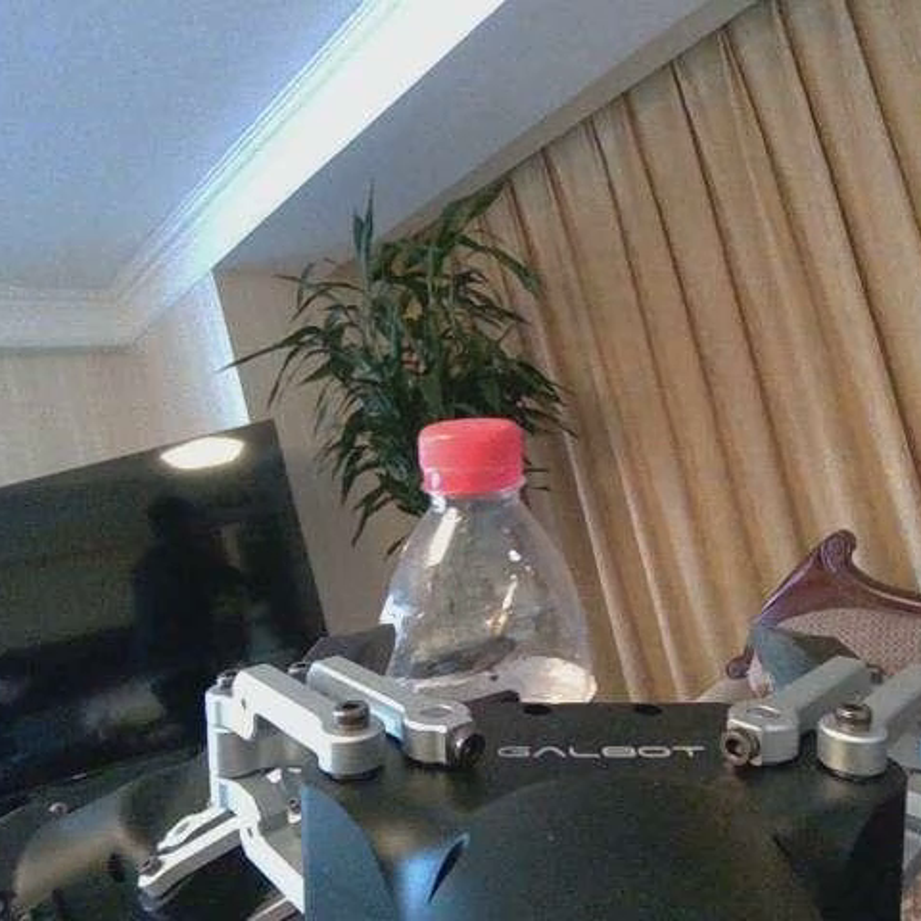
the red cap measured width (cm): 3
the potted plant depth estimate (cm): 206
